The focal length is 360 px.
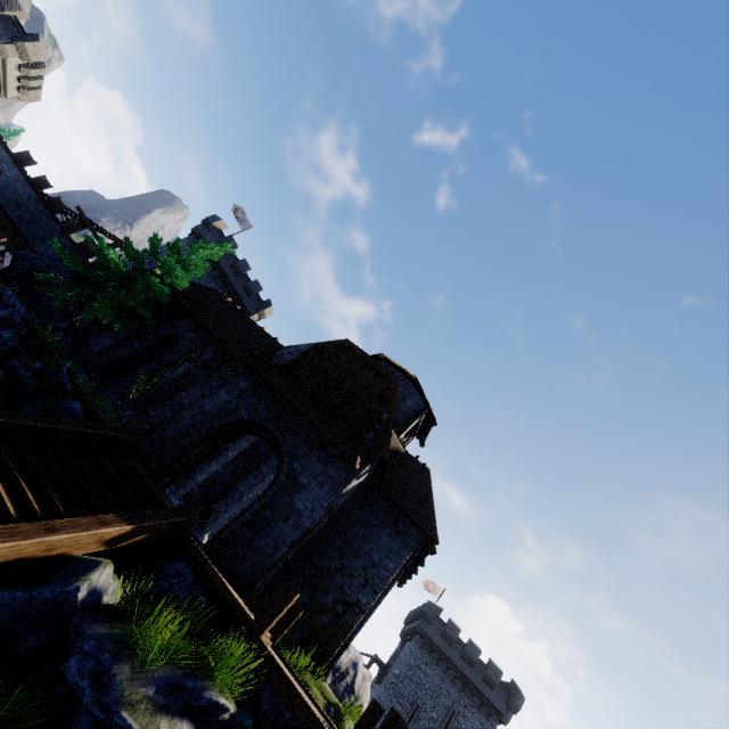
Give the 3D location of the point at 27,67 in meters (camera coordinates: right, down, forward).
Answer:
(-29.02, -25.58, 31.42)

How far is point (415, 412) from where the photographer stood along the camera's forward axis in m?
19.2

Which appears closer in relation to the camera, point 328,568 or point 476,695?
point 328,568

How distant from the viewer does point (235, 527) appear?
35.1 feet

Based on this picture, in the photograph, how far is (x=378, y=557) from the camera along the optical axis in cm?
1354

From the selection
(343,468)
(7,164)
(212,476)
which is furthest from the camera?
(7,164)

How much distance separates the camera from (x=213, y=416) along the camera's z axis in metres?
13.2

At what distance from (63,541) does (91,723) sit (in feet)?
8.34

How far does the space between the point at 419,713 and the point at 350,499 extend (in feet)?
114

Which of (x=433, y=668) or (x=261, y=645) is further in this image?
(x=433, y=668)

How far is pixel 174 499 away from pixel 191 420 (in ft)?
12.9

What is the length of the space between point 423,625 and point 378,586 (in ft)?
108

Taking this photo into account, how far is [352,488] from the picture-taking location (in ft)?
41.7

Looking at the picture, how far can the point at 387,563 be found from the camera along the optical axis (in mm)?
13445

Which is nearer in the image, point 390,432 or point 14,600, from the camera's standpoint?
point 14,600

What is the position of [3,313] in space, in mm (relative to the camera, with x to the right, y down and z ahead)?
(-9960, -1400, 10070)

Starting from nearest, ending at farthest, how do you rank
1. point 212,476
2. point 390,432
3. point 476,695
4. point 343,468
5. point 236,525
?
point 236,525
point 343,468
point 390,432
point 212,476
point 476,695

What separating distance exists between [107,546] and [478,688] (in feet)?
143

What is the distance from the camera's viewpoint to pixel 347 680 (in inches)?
672

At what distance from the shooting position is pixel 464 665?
3694 centimetres

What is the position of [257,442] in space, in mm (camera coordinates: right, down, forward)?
(-6401, 4689, 21906)

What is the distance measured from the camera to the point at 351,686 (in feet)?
56.1

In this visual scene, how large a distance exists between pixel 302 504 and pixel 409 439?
10.7 meters
